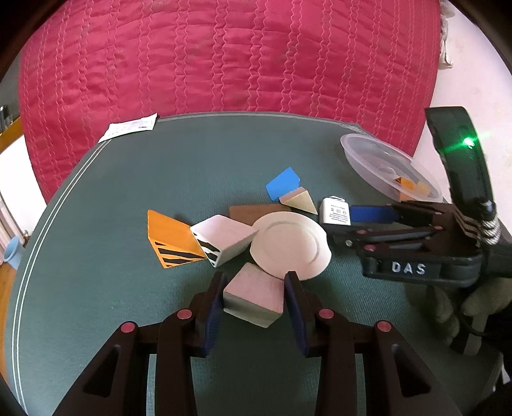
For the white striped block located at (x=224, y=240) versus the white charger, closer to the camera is the white striped block.
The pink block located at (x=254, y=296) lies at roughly 10.6 cm from the camera.
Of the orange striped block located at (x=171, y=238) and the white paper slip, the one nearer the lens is the orange striped block.
